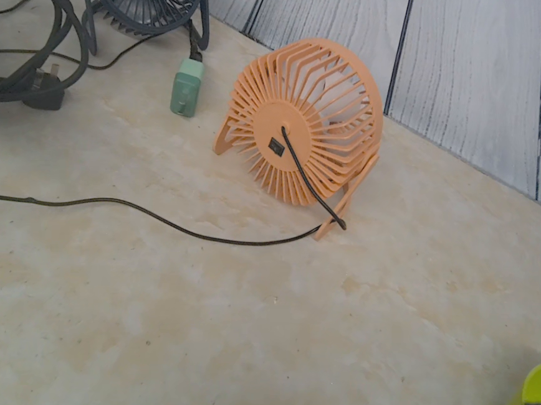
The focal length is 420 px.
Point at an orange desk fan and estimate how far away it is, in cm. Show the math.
Position in the image: (305, 89)
Endpoints: (245, 69), (366, 174)
Size in pixels = sqrt((366 - 245)^2 + (174 - 69)^2) = 160 px
Actual size ≈ 13.6 cm
Depth = focal length * actual size / size in pixels = 420 * 13.6 / 160 = 35.7 cm
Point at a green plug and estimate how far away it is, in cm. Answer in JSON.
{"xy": [189, 79], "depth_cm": 42.1}
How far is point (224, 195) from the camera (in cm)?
39.4
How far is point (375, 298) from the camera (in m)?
0.369
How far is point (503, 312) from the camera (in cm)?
40.1
